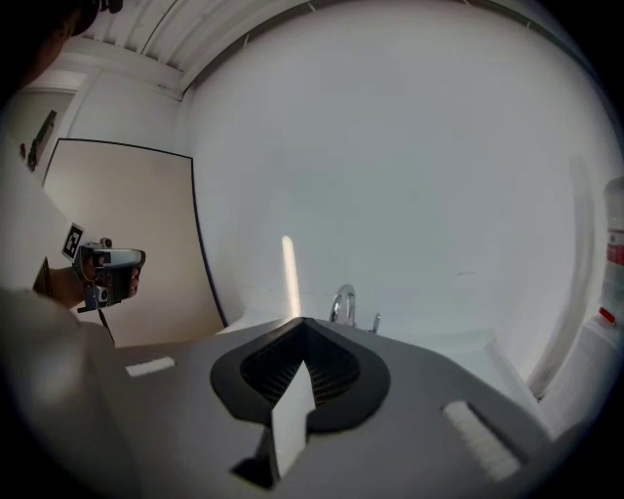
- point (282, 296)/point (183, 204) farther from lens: point (183, 204)
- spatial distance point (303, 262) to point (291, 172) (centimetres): 34.4
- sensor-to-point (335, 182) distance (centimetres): 45.6
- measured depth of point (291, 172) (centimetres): 51.6
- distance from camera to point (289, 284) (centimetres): 57.5
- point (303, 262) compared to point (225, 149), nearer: point (303, 262)
